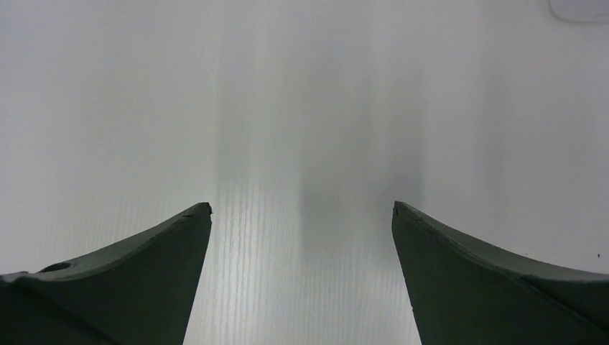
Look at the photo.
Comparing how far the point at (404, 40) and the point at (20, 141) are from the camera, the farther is the point at (20, 141).
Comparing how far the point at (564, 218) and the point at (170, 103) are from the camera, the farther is the point at (170, 103).
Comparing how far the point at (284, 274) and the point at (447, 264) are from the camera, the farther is the point at (284, 274).
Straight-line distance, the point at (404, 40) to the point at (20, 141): 33.1 centimeters.
